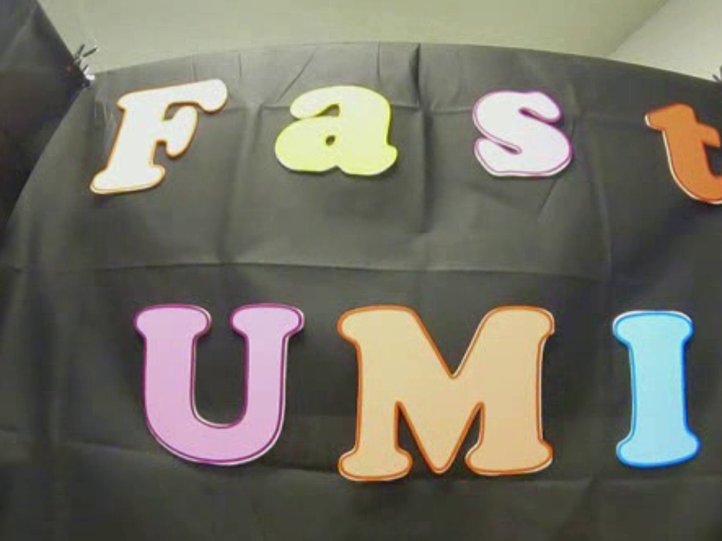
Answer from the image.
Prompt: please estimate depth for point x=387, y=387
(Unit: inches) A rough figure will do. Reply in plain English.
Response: Point x=387, y=387 lies at roughly 29 in from the camera.

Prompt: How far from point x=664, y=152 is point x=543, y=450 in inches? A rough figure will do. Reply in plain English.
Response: Straight-line distance, point x=543, y=450 to point x=664, y=152: 27 in.

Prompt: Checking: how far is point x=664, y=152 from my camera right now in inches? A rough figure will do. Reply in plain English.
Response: As far as I can tell, point x=664, y=152 is 34 in from the camera.

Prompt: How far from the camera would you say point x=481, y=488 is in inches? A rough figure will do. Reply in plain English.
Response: The camera sees point x=481, y=488 at a depth of 26 in.

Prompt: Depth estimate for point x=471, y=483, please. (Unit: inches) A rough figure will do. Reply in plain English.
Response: The depth of point x=471, y=483 is 26 in.

